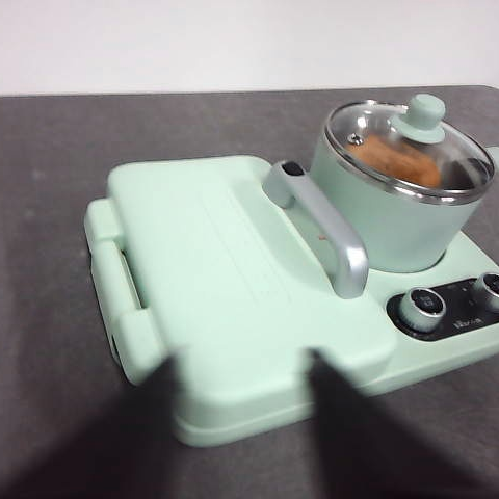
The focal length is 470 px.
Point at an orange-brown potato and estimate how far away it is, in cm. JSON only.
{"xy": [401, 160], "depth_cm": 42.1}
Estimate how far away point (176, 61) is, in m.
0.72
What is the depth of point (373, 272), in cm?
43.0
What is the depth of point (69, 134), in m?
0.60
